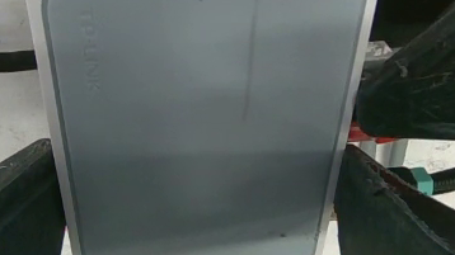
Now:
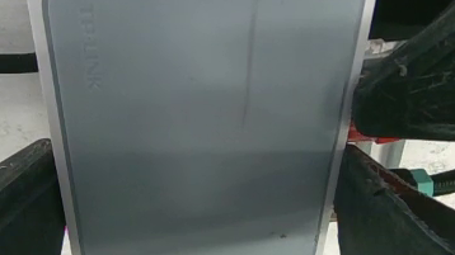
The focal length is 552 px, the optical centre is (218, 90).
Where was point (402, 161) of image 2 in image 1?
[405, 159]
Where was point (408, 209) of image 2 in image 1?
on the gripper
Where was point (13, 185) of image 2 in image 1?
on the gripper
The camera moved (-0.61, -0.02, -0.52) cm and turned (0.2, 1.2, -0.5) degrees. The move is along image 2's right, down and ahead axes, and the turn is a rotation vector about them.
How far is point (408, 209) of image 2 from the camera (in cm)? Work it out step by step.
In image 1: it moves with the camera, so can't triangulate
Estimated depth ≈ 9.4 cm
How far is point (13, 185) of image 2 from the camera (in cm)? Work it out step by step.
In image 1: it moves with the camera, so can't triangulate
Estimated depth ≈ 10.9 cm
